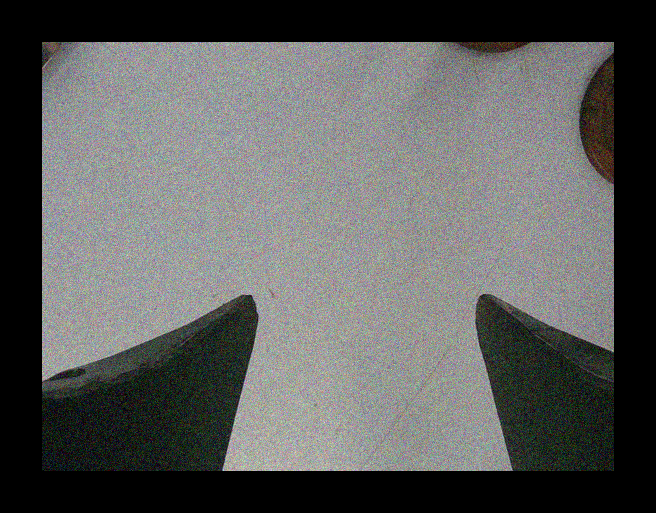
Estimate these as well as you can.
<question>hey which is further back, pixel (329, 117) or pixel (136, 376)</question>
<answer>As for pixel (329, 117) and pixel (136, 376), the farther away is pixel (329, 117).</answer>
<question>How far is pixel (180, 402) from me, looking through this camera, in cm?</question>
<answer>The picture puts pixel (180, 402) at a depth of 9.4 cm.</answer>
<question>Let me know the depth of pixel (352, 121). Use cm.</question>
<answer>The range from the camera to pixel (352, 121) is 22.9 cm.</answer>
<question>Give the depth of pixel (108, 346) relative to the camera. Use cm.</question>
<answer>From the viewpoint of this photo, pixel (108, 346) is 27.6 cm away.</answer>
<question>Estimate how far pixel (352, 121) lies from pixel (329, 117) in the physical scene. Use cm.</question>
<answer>Measured point to point, pixel (329, 117) and pixel (352, 121) are 1.4 cm apart.</answer>
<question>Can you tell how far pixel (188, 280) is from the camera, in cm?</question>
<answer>The distance from the camera to pixel (188, 280) is 26.0 cm.</answer>
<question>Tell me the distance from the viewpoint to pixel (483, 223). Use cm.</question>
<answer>From the viewpoint of this photo, pixel (483, 223) is 23.1 cm away.</answer>
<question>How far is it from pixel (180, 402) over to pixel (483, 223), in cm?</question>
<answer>Pixel (180, 402) and pixel (483, 223) are 19.8 cm apart.</answer>
